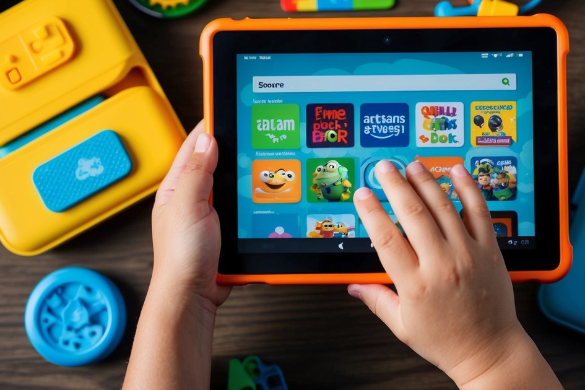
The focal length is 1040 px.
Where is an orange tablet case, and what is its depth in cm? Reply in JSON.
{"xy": [389, 26], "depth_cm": 67.7}
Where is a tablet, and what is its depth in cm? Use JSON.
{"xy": [372, 114], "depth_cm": 67.9}
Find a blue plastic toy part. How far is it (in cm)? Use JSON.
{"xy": [75, 316], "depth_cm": 73.0}
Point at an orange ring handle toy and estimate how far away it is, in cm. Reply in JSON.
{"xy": [498, 4], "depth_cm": 73.7}
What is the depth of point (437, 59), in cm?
67.7
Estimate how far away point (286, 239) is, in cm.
67.7
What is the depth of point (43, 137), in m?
0.72
